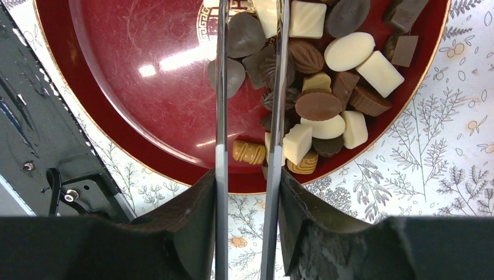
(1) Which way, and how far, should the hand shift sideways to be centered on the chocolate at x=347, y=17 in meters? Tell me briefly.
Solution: Best guess: 0.073 m to the right.
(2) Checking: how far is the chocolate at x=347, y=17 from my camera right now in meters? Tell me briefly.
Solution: Approximately 0.184 m.
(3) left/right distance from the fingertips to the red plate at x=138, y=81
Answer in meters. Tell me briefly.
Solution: Should be 0.101 m to the left.
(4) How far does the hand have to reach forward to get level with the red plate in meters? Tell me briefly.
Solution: 0.109 m along the approach axis.
